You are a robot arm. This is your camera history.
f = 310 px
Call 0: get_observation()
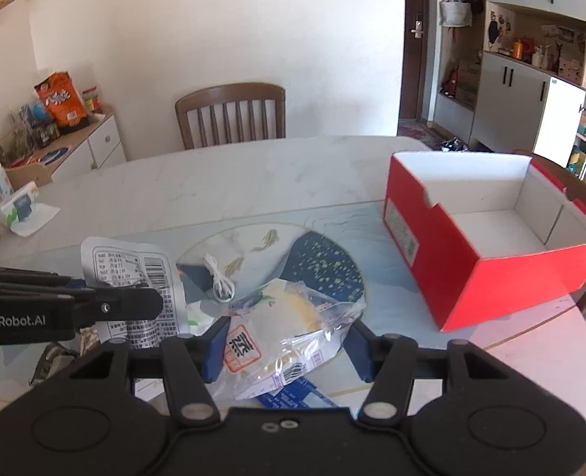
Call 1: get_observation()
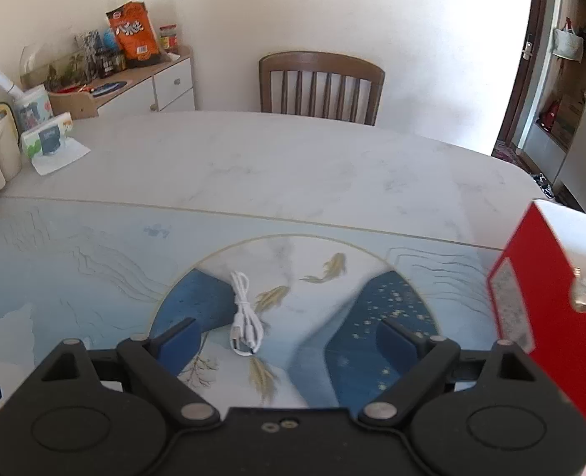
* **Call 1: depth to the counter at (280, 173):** 400 mm
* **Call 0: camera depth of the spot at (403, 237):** 374 mm
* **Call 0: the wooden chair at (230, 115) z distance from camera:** 1215 mm
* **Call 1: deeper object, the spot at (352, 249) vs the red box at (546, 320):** the spot at (352, 249)
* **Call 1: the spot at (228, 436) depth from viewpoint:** 47 mm
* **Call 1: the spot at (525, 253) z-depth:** 214 mm
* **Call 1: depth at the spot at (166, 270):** 276 mm
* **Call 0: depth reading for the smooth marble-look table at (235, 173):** 570 mm
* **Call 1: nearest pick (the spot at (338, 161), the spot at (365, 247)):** the spot at (365, 247)
